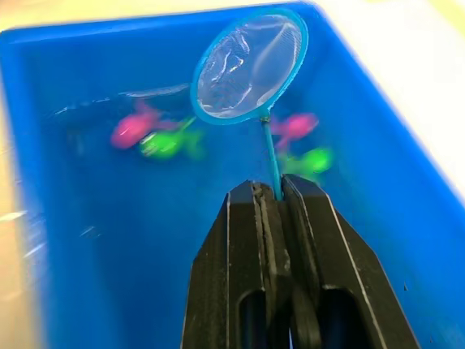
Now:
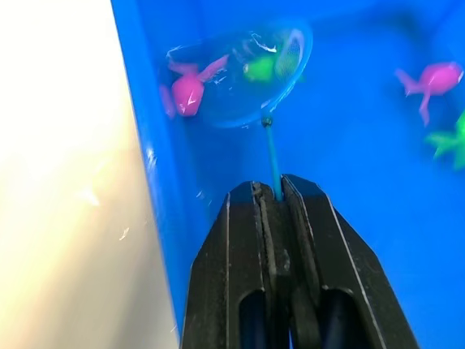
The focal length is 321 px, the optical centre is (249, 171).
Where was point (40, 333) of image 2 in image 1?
out of view
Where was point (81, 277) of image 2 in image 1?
out of view
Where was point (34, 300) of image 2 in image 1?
out of view
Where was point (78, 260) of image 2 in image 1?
out of view
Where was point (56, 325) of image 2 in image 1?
out of view
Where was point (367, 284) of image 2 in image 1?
on the gripper
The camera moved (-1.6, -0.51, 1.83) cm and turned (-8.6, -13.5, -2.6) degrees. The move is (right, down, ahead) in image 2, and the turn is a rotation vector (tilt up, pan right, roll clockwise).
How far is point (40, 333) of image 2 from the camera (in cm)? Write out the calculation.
In image 1: out of view, so can't triangulate
Estimated depth: about 17.1 cm
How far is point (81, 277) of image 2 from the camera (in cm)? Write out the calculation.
In image 1: out of view, so can't triangulate
Estimated depth: about 18.1 cm
